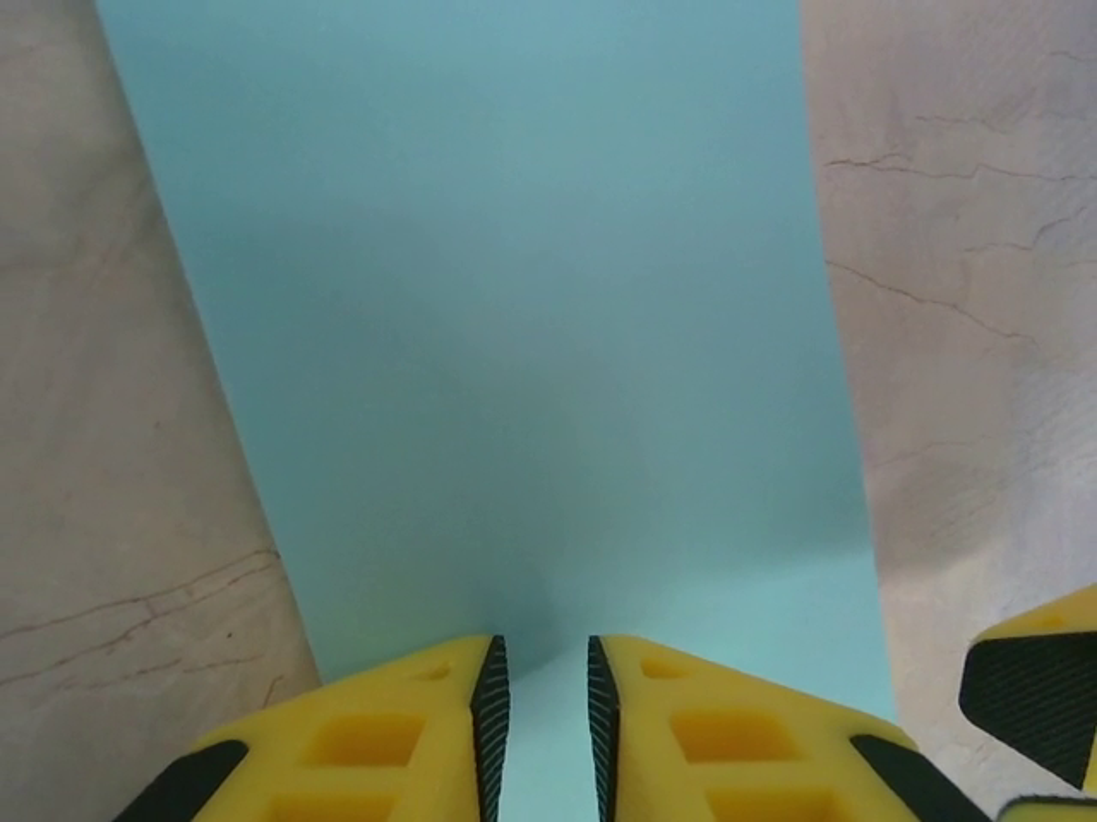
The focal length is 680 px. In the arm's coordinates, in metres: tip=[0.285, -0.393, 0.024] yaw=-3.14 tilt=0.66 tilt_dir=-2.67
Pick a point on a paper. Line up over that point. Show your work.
Paper: at (501, 249)
Going straight down, the gripper lands at: (525, 652)
Offset right in the image ≈ -0.005 m
Offset up in the image ≈ 0.057 m
Image right, in the arm's axes = (cos(yaw), sin(yaw)) = (cos(-3.14), sin(-3.14)) = (-1.000, -0.002)
Image up, in the arm's axes = (-sin(yaw), cos(yaw)) = (0.002, -1.000)
Move = offset right × image right + offset up × image up = -0.005 × (-1.000, -0.002) + 0.057 × (0.002, -1.000) = (0.005, -0.057) m
Goal = tip + move = (0.285, -0.393) + (0.005, -0.057) = (0.290, -0.450) m
Length of the move = √(0.005² + (-0.057)²) = 0.057 m
Lined up already (within 0.02 m)? 0.057 ≥ 0.02, so no
